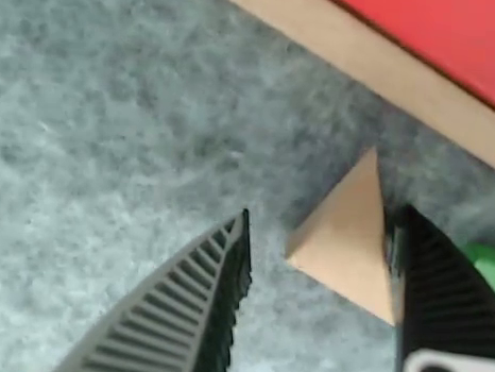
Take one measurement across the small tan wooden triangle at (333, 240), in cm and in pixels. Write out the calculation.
Actual size: about 2.5 cm
Endpoints: (289, 245), (384, 236)
Size in the image = sqrt((384 - 289)^2 + (245 - 236)^2) = 95 px
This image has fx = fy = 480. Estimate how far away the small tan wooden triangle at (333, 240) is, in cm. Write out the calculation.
Depth = focal length * actual size / size in the image = 480 * 2.5 / 95 = 12.6 cm
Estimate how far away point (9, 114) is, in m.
0.121
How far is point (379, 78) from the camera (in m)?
0.107
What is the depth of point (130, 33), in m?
0.111
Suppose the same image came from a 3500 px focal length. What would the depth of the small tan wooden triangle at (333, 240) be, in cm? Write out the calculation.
Depth = focal length * actual size / size in the image = 3500 * 2.5 / 95 = 92.1 cm
